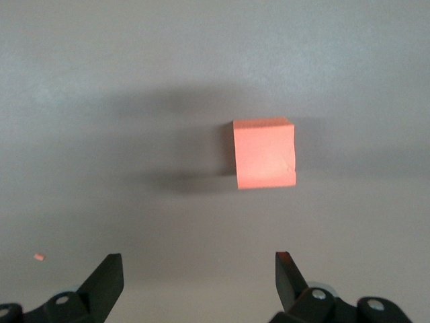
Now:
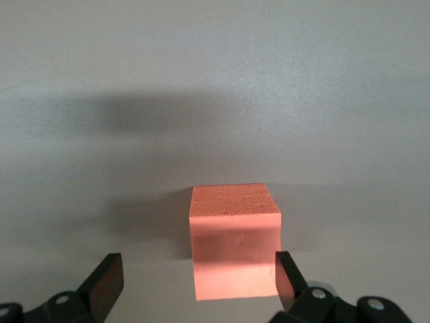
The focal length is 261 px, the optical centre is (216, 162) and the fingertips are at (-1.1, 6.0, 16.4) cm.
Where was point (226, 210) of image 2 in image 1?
[257, 125]
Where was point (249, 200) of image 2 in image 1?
[273, 122]
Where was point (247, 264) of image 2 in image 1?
[271, 162]
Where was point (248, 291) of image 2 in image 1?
[273, 182]
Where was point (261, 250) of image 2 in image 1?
[280, 152]
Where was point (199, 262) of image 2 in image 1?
[241, 159]
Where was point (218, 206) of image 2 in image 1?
[251, 125]
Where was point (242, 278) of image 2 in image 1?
[270, 172]
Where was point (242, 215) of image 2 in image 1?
[268, 127]
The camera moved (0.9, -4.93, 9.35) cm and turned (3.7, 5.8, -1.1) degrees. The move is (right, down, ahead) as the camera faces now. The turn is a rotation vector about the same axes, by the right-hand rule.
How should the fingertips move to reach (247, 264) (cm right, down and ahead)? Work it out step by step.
In image 1: (271, 162)
Lens distortion: small
With the camera's turn undone = (271, 162) rotated by (-3.7, -5.8, 1.1) degrees = (244, 180)
Parallax in y = 180 - 264 = -84 px
Pixels from centre = 180 - 162 = 18 px
Depth = (focal length × move down - pixels from centre × move ahead) / parallax = (261 × (-4.93) - 18 × 9.35) / (-84) = (-1286.73 - 168.3) / (-84) = -1455.03 / (-84) = 17.3 cm
Right of the camera = (x - centre x) × depth / focal length = (247 - 216) × 17.3 / 261 = 2.1 cm
Down from the camera = (y - centre y) × depth / focal length = (264 - 162) × 17.3 / 261 = 6.8 cm
Offset = (right, down, depth) - fingertips = (2.1, 6.8, 17.3) - (-1.1, 6.0, 16.4) = (3.2, 0.8, 0.9) cm
Is that point where the fingertips would close? maybe
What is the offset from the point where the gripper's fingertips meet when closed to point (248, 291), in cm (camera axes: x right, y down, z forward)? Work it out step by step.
In image 1: (273, 182)
Lens distortion: small
With the camera's turn undone = (273, 182) rotated by (-3.7, -5.8, 1.1) degrees = (246, 199)
Parallax in y = 199 - 291 = -92 px
Pixels from centre = 199 - 162 = 37 px
Depth = (focal length × move down - pixels from centre × move ahead) / parallax = (261 × (-4.93) - 37 × 9.35) / (-92) = (-1286.73 - 345.95) / (-92) = -1632.68 / (-92) = 17.7 cm
Right of the camera = (x - centre x) × depth / focal length = (248 - 216) × 17.7 / 261 = 2.2 cm
Down from the camera = (y - centre y) × depth / focal length = (291 - 162) × 17.7 / 261 = 8.7 cm
Offset = (right, down, depth) - fingertips = (2.2, 8.7, 17.7) - (-1.1, 6.0, 16.4) = (3.3, 2.7, 1.3) cm
Is that point where the fingertips would close? no
